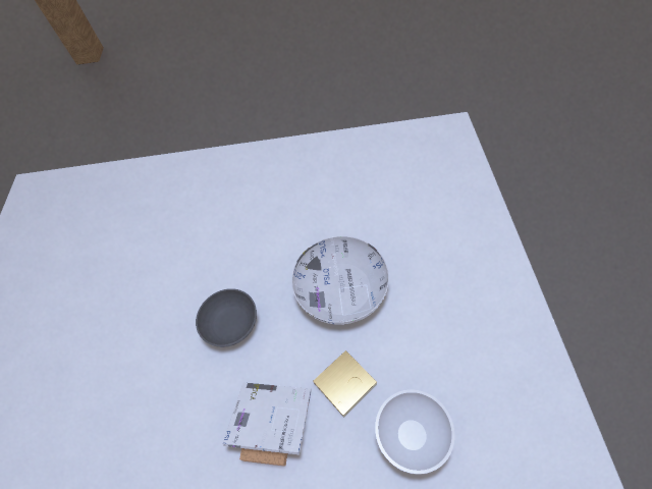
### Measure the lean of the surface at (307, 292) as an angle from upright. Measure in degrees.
50

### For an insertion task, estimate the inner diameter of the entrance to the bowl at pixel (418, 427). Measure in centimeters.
10.5

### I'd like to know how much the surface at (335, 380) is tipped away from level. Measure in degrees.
0

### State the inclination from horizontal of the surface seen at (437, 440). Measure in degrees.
44

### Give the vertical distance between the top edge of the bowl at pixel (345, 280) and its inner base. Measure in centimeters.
4.6

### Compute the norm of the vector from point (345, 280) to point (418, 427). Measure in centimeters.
28.2

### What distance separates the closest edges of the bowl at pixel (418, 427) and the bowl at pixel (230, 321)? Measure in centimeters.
25.4

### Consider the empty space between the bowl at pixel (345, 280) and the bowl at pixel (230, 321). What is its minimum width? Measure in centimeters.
7.3

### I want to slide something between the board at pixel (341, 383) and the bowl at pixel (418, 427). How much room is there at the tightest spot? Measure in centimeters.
3.9

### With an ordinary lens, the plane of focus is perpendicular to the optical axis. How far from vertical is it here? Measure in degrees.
57

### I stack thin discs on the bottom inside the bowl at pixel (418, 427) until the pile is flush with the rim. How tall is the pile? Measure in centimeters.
4.7

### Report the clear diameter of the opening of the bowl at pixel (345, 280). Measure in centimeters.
17.2

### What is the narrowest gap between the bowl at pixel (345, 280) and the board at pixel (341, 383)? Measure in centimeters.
4.3

